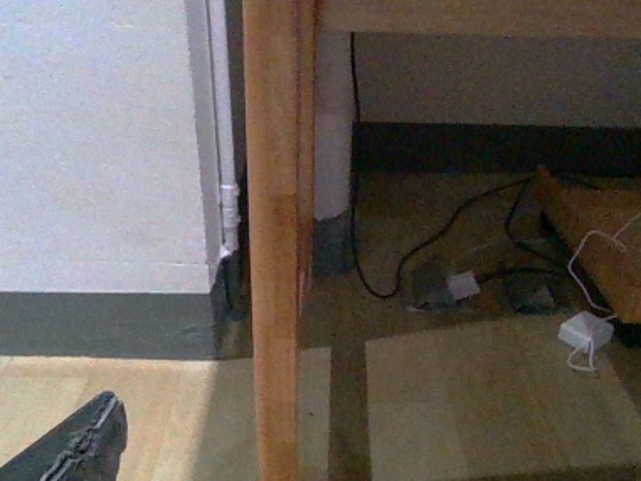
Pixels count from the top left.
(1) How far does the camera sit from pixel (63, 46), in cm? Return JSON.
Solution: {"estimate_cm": 73.7}
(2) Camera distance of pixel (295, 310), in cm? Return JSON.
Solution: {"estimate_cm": 54.2}
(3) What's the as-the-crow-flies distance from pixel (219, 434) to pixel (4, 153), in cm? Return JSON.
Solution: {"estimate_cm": 41.4}
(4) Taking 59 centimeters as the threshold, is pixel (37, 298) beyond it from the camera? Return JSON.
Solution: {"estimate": true}
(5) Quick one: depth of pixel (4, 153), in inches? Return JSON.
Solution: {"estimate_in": 30.8}
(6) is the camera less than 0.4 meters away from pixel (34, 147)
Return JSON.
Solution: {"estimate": false}
